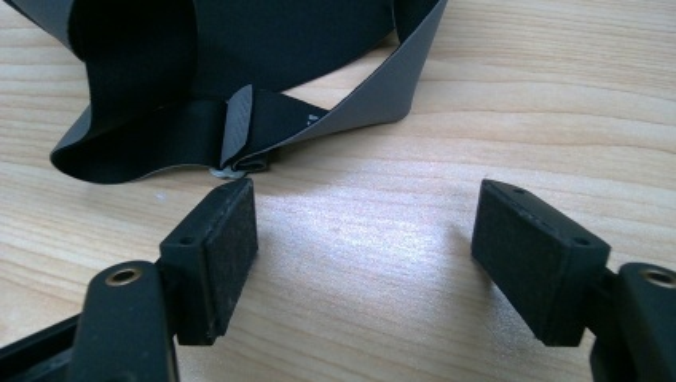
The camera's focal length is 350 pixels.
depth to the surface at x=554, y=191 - 119mm
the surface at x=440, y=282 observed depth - 104mm
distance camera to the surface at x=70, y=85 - 141mm
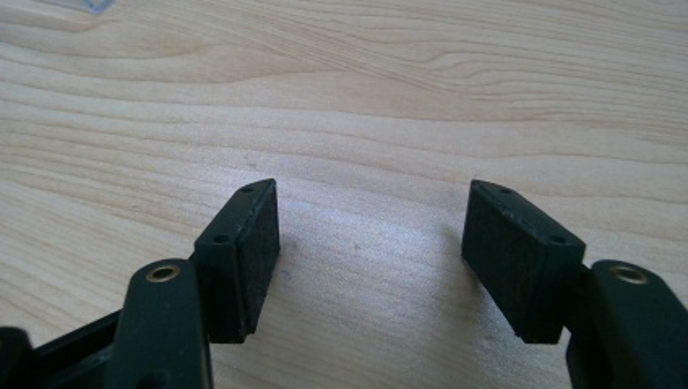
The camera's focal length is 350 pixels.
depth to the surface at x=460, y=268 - 108mm
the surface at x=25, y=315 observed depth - 102mm
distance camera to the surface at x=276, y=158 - 127mm
